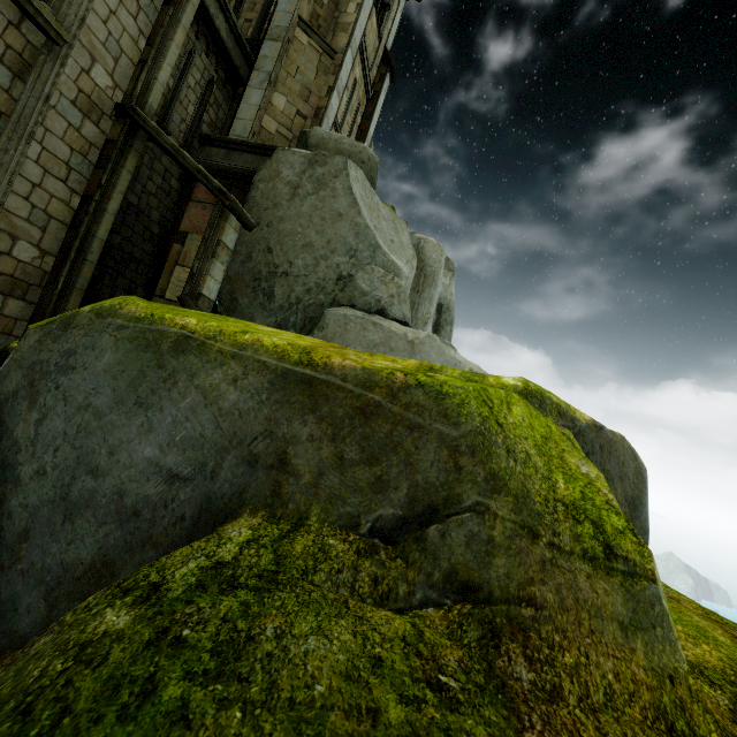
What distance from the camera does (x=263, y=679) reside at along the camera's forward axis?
899 millimetres

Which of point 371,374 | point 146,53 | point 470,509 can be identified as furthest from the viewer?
point 146,53

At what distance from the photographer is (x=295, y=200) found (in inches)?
364

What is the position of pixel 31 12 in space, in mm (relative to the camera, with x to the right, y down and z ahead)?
(-5788, -6124, 6332)

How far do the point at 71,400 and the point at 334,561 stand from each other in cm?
192

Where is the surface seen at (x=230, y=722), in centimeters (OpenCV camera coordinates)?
(-30, 77, 81)

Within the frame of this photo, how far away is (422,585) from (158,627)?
2.67 ft

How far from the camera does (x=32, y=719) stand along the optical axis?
2.63ft

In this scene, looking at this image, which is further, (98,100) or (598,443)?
(98,100)

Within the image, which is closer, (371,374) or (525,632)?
(525,632)

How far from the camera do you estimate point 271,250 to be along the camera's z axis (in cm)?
913

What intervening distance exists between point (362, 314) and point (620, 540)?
6.86 metres

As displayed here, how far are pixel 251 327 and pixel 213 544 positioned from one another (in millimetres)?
1743

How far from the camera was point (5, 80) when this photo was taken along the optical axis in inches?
253

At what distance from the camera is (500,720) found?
0.91 metres

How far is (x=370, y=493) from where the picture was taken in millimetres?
1514

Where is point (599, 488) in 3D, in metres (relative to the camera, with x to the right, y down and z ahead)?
(1.09, 0.57, 1.74)

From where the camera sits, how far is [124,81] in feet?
26.5

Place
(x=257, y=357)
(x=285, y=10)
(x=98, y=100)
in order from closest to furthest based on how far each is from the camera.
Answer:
(x=257, y=357), (x=98, y=100), (x=285, y=10)

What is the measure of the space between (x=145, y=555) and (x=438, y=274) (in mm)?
13395

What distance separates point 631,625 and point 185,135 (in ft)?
43.6

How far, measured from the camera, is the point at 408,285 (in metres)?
11.2

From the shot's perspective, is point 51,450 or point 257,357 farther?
point 51,450
